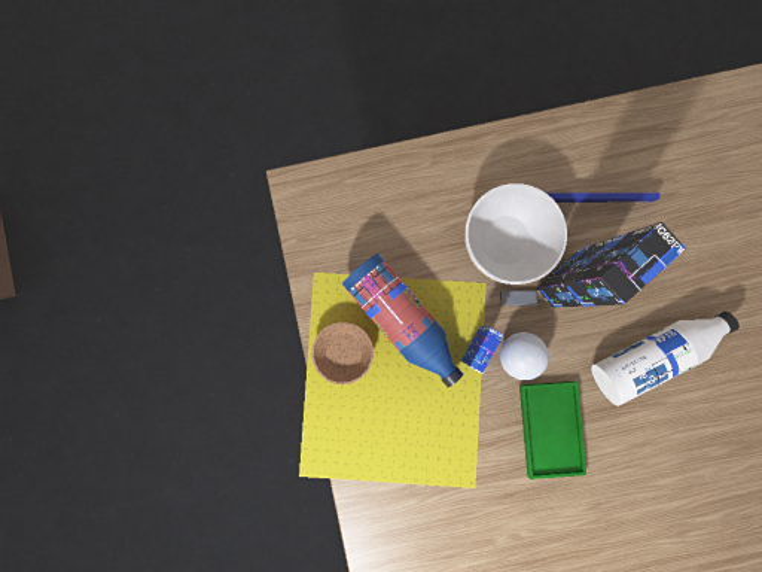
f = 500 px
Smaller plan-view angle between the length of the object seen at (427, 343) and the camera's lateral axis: 50 degrees
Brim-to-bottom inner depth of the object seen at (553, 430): 9 millimeters
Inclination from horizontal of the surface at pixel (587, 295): 90 degrees
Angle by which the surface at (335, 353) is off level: 1 degree
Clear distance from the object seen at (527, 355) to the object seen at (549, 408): 16 millimeters
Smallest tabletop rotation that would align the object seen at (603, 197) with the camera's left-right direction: 0 degrees
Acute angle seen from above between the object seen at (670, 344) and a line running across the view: 27 degrees
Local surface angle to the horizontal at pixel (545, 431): 0 degrees
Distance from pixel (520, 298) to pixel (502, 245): 84 millimeters
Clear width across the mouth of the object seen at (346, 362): 82 millimeters
